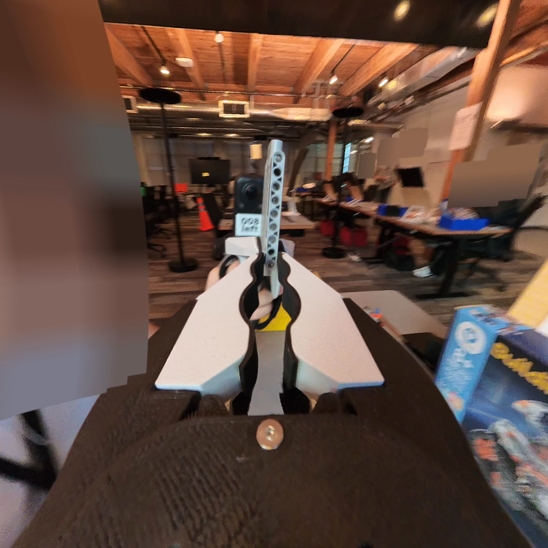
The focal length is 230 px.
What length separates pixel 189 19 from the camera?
212.4cm

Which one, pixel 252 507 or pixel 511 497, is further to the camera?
pixel 511 497

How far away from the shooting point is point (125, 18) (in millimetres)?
2112

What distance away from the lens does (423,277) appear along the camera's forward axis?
112.07 inches

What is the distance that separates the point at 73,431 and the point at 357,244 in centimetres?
426.4

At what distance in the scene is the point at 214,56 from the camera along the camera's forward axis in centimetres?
466.5

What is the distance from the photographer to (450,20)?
2300 mm

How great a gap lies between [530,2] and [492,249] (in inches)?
106.19

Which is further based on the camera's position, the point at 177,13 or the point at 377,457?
the point at 177,13

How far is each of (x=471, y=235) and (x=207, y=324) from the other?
2616 mm

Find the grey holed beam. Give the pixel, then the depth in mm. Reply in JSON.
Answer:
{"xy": [274, 204], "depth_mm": 141}

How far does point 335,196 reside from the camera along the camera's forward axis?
4.59 metres

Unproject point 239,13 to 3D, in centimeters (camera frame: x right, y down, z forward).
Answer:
(-32.0, -240.0, 211.9)

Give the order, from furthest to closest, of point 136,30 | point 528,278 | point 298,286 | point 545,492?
point 136,30 > point 528,278 > point 545,492 > point 298,286

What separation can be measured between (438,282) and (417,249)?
1491 millimetres

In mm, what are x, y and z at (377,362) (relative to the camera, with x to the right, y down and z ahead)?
(31, 27, 70)

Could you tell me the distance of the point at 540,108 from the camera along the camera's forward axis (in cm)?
456.3

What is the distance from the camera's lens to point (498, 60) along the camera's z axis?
2.48 metres
